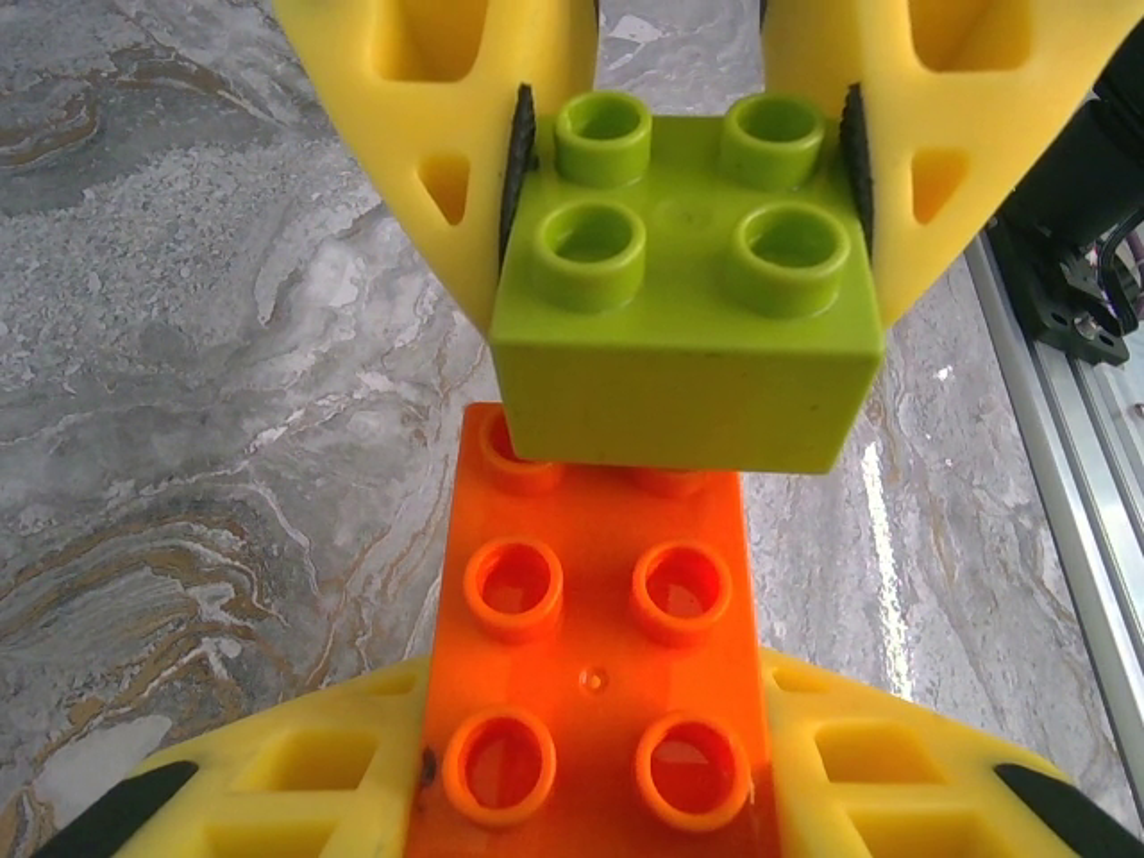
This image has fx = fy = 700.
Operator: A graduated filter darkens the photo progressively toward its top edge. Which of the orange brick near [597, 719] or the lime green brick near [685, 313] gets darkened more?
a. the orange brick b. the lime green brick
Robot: b.
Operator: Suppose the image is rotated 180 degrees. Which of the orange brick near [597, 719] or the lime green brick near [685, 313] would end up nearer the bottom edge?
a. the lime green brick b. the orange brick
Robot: a.
